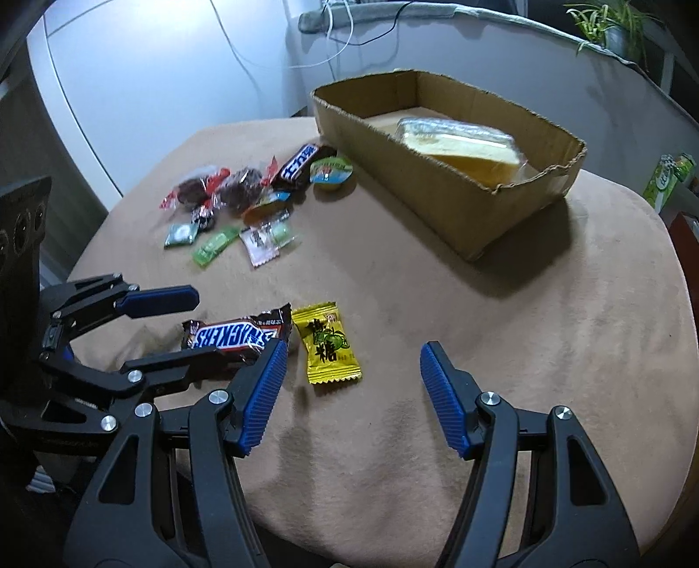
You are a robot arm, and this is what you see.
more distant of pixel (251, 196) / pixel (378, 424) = Pixel (251, 196)
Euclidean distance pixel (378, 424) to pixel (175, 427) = 96 mm
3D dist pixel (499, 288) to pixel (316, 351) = 121 mm
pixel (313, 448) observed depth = 117 mm
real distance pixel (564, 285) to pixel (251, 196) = 264 mm
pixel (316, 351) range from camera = 138 mm
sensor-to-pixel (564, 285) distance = 150 mm
